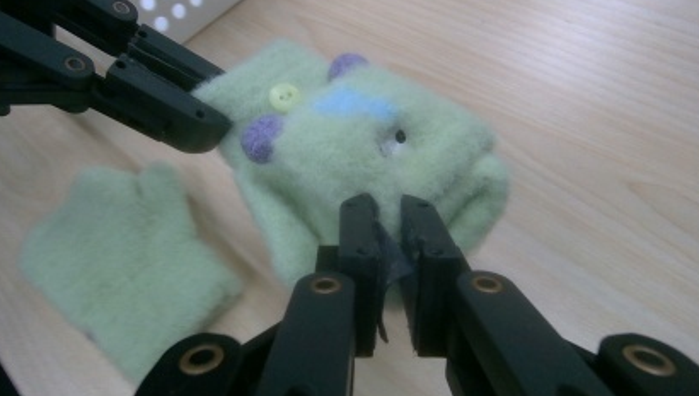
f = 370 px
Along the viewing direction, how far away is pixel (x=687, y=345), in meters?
Around 0.146 m.
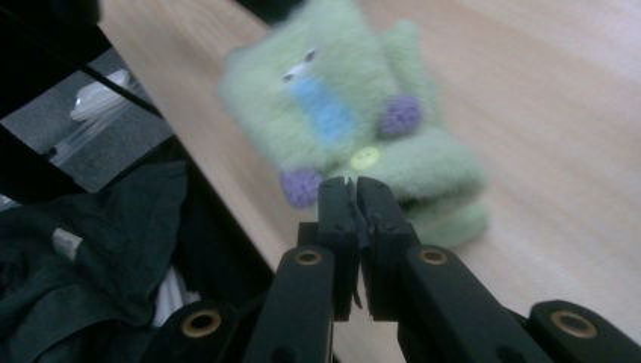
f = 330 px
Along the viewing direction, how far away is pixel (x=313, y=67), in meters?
Around 0.120 m.
